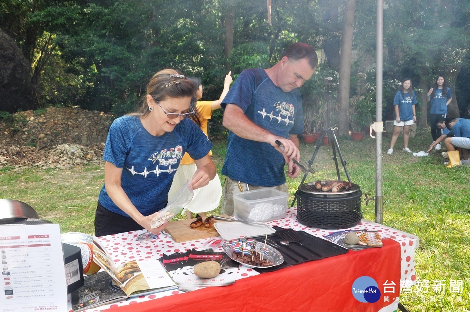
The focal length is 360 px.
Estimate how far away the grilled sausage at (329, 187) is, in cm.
202.1
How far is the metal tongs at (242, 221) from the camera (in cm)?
203.1
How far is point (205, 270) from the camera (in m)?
1.366
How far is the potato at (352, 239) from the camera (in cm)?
168.4
